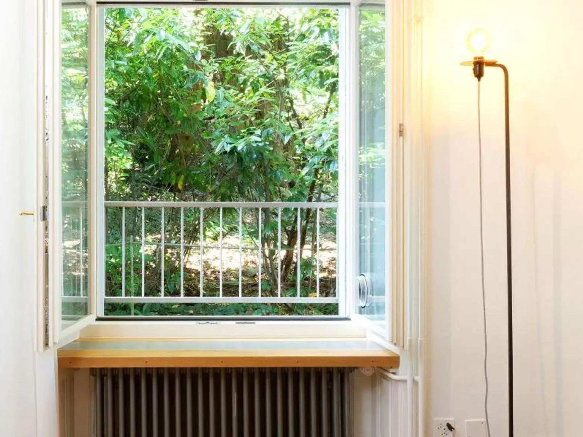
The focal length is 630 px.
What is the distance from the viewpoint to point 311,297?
366 cm

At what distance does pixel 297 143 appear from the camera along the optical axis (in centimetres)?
447

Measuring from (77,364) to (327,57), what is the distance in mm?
2891

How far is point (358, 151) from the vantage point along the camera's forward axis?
294cm

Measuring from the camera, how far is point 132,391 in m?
2.70

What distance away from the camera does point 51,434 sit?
2.31m

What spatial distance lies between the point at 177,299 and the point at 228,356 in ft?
2.74

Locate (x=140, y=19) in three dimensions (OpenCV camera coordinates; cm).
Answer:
(-103, -136, 421)

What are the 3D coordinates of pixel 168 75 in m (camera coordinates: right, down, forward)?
(-0.85, -0.98, 4.25)

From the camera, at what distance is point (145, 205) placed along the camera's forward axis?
3.53 meters

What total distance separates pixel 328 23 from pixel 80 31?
218 cm

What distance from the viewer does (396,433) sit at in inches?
103

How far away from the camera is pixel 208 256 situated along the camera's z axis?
168 inches

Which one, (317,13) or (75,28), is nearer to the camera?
(75,28)

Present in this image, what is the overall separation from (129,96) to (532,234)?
9.05 ft

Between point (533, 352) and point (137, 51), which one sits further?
point (137, 51)

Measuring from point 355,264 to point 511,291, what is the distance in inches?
27.4

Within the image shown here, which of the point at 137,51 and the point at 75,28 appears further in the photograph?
the point at 137,51

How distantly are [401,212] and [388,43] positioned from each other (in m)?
0.66

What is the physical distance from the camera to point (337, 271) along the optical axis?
3086 millimetres

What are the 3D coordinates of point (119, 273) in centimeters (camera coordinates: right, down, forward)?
(-112, 36, 404)
